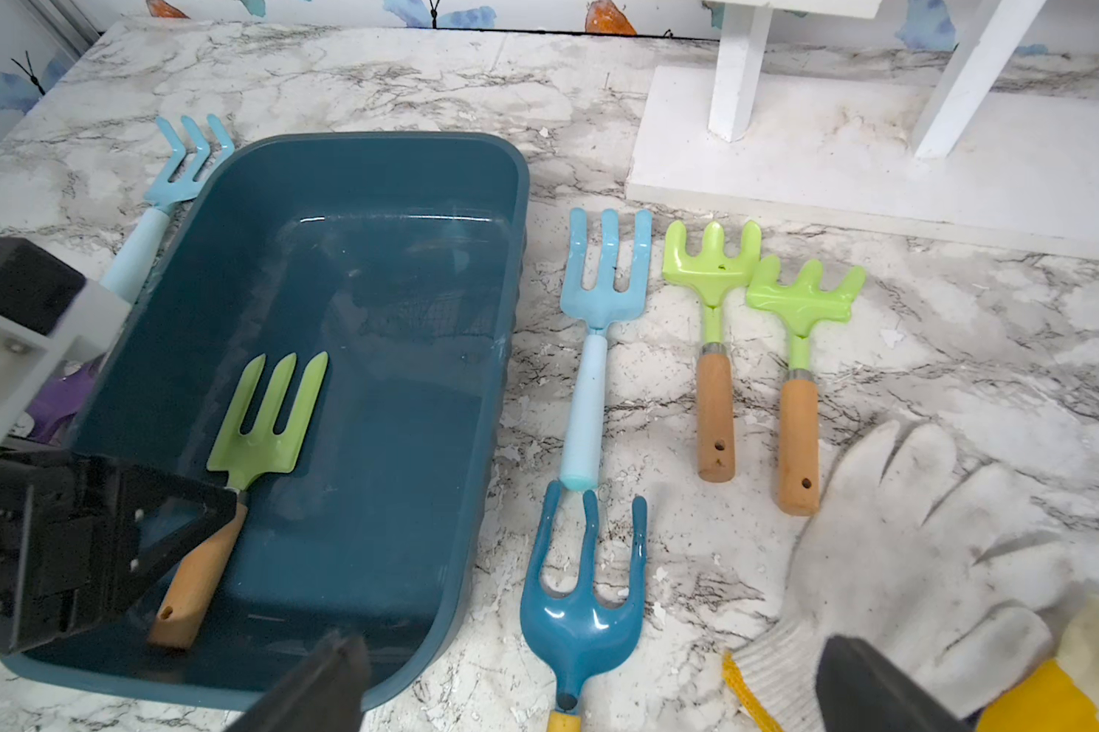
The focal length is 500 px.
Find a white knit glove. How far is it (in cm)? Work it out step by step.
Position in the image: (902, 579)
Edge pixels: (740, 699), (1025, 500)
Size in pixels = √((1025 - 740)² + (699 - 500)²) = 348 px
Actual size ≈ 20.1 cm
Depth = focal length × actual size / size in pixels = 500 × 20.1 / 348 = 28.9 cm
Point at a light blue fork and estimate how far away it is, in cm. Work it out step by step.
Position in the image: (597, 305)
Edge pixels: (581, 490), (613, 210)
Size in pixels = √((613 - 581)² + (490 - 210)²) = 282 px
Actual size ≈ 20.7 cm
Depth = focal length × actual size / size in pixels = 500 × 20.7 / 282 = 36.7 cm
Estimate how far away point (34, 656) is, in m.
0.24
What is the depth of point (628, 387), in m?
0.35
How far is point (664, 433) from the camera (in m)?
0.33
